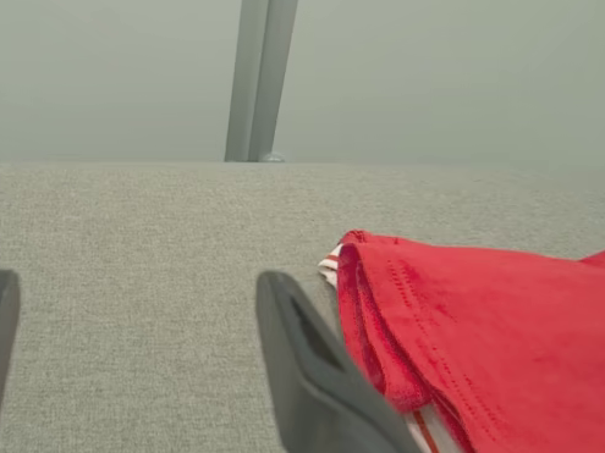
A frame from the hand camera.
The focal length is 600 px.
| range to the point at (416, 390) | 255mm. |
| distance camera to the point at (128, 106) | 749mm. |
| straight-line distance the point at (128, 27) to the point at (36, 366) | 555mm. |
